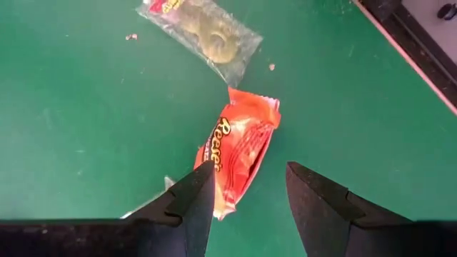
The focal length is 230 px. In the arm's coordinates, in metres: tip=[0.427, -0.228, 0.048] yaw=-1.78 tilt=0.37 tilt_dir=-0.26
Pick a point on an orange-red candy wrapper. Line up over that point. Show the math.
Orange-red candy wrapper: pixel (235, 146)
Going straight down, the gripper lands at: (246, 162)
Error right in the image: about -0.006 m
Error up in the image: about 0.010 m
Image right, in the arm's axes = (cos(yaw), sin(yaw)) = (cos(-1.78), sin(-1.78)) = (-0.208, -0.978)
Image up, in the arm's axes = (-sin(yaw), cos(yaw)) = (0.978, -0.208)
Move = error right * image right + error up * image up = -0.006 * (-0.208, -0.978) + 0.010 * (0.978, -0.208) = (0.011, 0.004) m
Goal = tip + move = (0.427, -0.228) + (0.011, 0.004) = (0.438, -0.224) m
Distance to move = sqrt(0.011^2 + 0.004^2) = 0.012 m
Lined up already (within 0.02 m)? 0.012 < 0.02, so yes
